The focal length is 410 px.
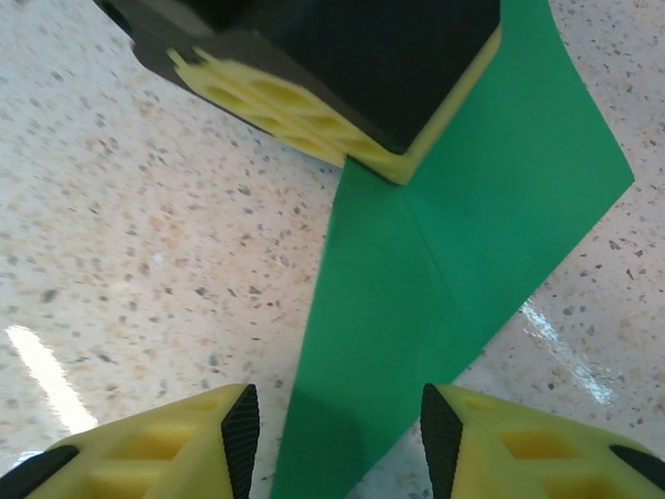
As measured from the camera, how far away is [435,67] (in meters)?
0.072

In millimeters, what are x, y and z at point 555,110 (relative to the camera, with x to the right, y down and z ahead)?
(85, -55, 154)

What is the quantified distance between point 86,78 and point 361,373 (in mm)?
155

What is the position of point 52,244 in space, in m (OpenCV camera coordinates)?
(-0.097, -0.003, 0.138)

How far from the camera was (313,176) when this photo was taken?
0.505 feet

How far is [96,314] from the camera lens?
13.2cm

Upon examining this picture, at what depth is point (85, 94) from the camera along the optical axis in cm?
15.8

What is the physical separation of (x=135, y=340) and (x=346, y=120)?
0.337 ft

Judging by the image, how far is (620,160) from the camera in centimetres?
16.4

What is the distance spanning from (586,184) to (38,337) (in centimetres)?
20.1

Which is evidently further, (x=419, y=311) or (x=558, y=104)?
(x=558, y=104)

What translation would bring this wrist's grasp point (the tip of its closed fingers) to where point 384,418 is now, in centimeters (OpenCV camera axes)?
(1.4, 1.6, 3.3)

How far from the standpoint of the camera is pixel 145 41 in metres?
0.073

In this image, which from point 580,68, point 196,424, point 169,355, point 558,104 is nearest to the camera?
point 196,424

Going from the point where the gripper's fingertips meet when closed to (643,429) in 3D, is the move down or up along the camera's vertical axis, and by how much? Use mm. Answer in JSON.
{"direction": "down", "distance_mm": 23}

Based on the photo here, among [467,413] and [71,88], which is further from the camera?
[71,88]

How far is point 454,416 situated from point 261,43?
67 millimetres

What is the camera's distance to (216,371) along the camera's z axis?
0.423ft

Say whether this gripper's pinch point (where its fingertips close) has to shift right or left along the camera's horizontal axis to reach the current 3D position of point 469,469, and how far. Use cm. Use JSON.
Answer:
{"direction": "right", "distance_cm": 2.0}

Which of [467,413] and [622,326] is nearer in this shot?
[467,413]

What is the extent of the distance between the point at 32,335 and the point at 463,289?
141mm

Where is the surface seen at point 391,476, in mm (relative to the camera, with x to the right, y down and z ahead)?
(17, 68, 123)

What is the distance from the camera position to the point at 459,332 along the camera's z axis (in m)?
0.136

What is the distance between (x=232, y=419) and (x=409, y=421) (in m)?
0.072

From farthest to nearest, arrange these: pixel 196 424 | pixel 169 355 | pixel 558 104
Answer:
pixel 558 104, pixel 169 355, pixel 196 424

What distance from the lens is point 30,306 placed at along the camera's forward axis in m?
0.131

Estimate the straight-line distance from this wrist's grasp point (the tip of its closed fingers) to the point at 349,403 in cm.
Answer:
3.2
